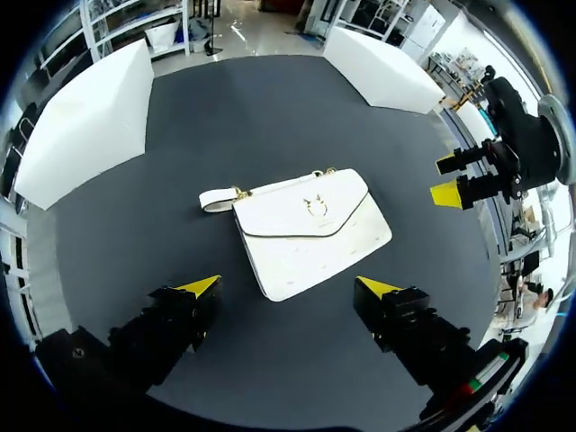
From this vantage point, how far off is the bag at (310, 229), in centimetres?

It's 23.5 centimetres away.

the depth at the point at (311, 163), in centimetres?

34.0 centimetres, roughly.

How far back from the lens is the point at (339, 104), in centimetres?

The camera is 42.6 centimetres from the point at (339, 104).

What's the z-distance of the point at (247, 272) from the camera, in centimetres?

The depth is 25.8 centimetres.

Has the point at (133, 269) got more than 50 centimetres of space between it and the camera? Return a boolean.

False

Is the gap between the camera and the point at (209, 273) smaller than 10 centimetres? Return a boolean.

False

